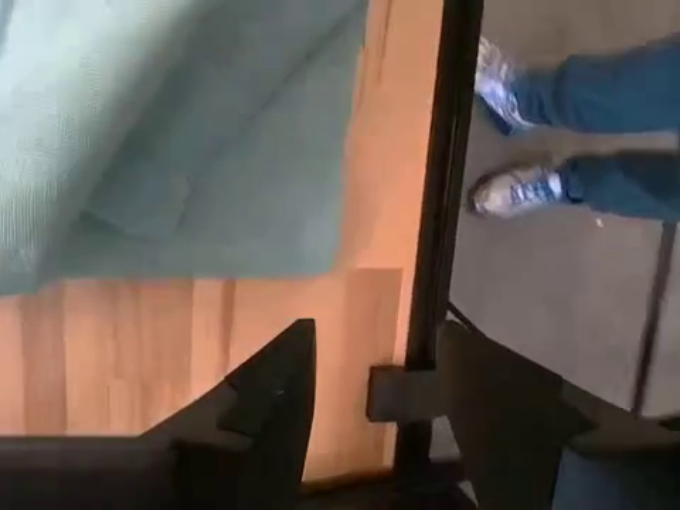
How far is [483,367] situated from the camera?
3.11 inches

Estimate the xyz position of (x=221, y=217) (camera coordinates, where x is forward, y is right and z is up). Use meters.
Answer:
(0.168, -0.043, 0.014)

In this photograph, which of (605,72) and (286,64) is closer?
(286,64)

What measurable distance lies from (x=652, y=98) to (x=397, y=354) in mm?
779

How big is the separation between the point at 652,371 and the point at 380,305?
1597 mm

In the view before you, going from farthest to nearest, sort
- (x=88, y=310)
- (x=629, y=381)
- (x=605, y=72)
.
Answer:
(x=629, y=381)
(x=605, y=72)
(x=88, y=310)

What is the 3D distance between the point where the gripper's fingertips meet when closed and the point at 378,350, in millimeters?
97

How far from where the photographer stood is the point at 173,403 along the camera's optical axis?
0.567 feet

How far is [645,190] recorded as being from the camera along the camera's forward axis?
2.797 feet

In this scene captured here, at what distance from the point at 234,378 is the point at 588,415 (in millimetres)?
51

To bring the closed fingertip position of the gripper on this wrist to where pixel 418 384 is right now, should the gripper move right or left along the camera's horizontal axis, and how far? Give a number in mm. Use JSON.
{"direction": "right", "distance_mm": 27}

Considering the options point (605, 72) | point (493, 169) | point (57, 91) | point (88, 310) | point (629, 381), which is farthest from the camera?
point (629, 381)

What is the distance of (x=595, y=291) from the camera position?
4.165 feet

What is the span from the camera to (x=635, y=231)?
4.200 ft

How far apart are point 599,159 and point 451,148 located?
0.913 m

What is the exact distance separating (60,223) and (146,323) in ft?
0.155

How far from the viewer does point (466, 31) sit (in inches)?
7.57

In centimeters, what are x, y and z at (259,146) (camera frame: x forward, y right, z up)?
(16.9, -3.0, 4.0)

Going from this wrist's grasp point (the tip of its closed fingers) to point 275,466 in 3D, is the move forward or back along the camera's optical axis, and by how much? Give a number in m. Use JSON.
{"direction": "back", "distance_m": 0.045}

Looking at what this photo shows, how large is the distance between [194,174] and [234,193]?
15mm

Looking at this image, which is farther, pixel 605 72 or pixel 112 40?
pixel 605 72

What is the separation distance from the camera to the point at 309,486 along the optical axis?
0.659 feet

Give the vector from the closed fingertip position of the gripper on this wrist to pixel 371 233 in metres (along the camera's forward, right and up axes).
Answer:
(0.083, 0.005, 0.029)

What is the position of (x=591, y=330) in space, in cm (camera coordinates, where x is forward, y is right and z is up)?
(129.4, 70.8, -21.4)

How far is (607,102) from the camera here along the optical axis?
81.4cm

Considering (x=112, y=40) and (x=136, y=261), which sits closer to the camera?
(x=112, y=40)

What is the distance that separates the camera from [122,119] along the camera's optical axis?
0.134 metres
